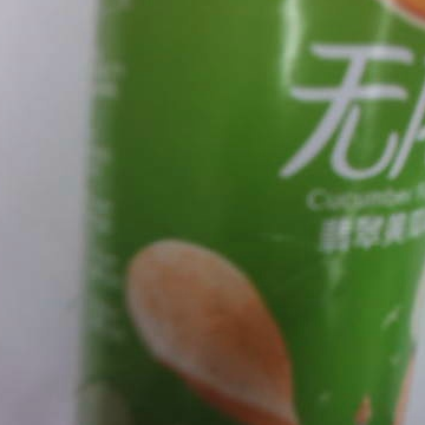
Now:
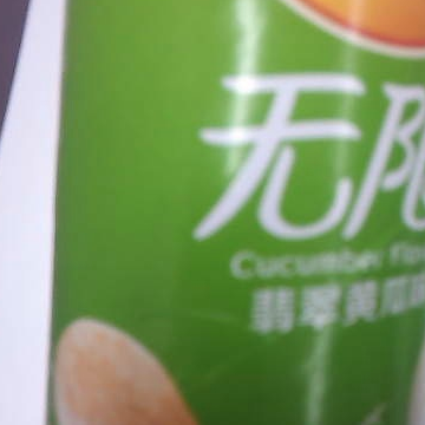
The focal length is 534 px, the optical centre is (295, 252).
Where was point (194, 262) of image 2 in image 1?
moved
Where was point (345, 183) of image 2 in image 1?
moved
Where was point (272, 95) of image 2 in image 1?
moved
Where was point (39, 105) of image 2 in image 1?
out of view
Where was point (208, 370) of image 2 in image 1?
moved
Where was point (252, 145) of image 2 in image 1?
moved
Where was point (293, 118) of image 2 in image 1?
moved
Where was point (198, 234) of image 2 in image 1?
moved
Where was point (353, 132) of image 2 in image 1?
moved
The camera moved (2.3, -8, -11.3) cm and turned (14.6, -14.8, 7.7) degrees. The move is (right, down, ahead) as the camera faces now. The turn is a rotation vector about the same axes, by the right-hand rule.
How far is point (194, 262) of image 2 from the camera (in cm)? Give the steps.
Match in image 1: it moved, so can't triangulate
Estimated depth ≈ 5.4 cm
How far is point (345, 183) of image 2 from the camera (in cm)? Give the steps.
Match in image 1: it moved, so can't triangulate
Estimated depth ≈ 5.6 cm
